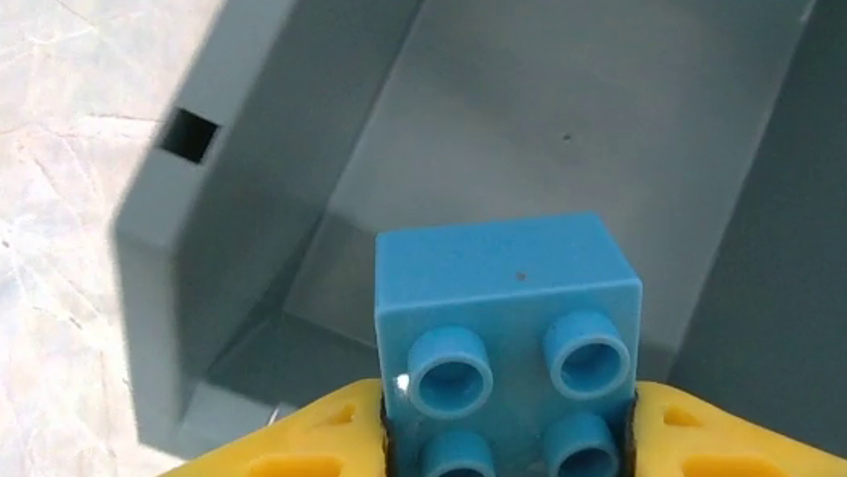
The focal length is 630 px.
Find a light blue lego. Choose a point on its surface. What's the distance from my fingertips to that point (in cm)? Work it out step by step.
Where the fingertips would meet: at (511, 425), depth: about 9.3 cm
Light blue lego: at (509, 319), depth: about 7.4 cm
Ahead = object depth - fingertip depth = 7.4 - 9.3 = -1.9 cm
Right of the fingertips: about 0.0 cm
Down from the fingertips: about -1.9 cm
Distance = sqrt(ahead^2 + right^2 + down^2) = sqrt((-1.9)^2 + 0.0^2 + (-1.9)^2) = 2.7 cm
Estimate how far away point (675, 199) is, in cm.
22.0
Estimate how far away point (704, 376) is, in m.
0.19
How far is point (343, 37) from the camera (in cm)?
13.8
